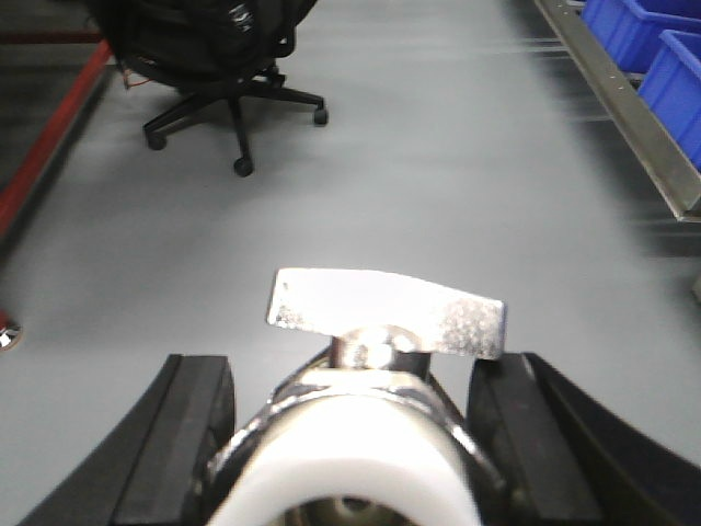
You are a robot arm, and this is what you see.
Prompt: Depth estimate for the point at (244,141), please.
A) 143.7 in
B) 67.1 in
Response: B

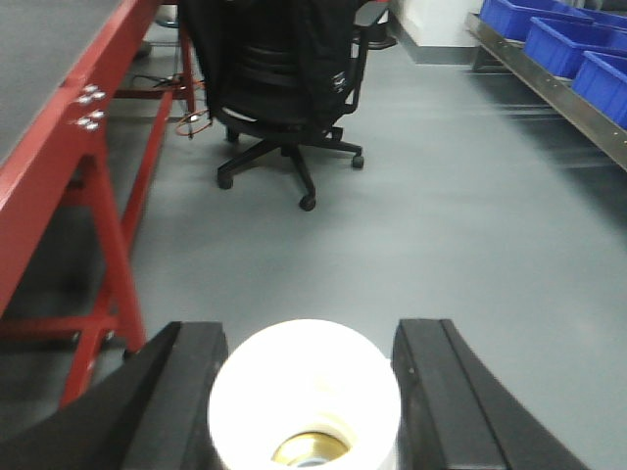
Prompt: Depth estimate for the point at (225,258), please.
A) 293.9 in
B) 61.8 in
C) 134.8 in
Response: B

